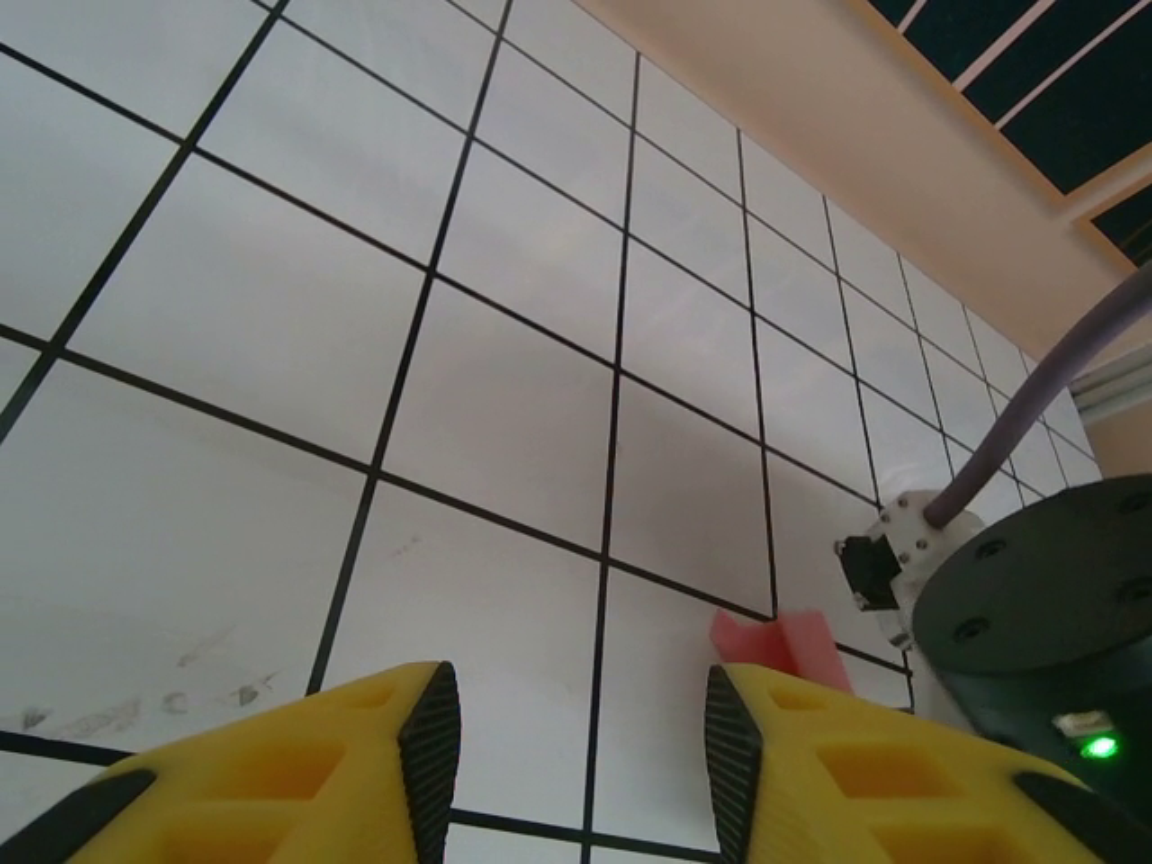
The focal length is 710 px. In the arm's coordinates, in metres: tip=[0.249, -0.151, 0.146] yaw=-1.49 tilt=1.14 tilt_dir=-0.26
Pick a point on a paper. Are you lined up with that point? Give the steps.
Paper: pixel (778, 643)
Spot straight below the gripper: (275, 789)
Gap right in the picture ~ 0.202 m
Gap up in the picture ~ 0.072 m
Picture right, in the arm's axes = (cos(yaw), sin(yaw)) = (cos(-1.49), sin(-1.49)) = (0.081, -0.997)
Picture up, in the arm's axes = (-sin(yaw), cos(yaw)) = (0.997, 0.081)
Move = gap right * picture right + gap up * picture up = 0.202 * (0.081, -0.997) + 0.072 * (0.997, 0.081) = (0.088, -0.196) m
New position = tip + move = (0.249, -0.151) + (0.088, -0.196) = (0.337, -0.347) m
Distance to move = sqrt(0.088**2 + (-0.196)**2) = 0.215 m
Lined up (within 0.02 m)? 0.215 >= 0.02, so no
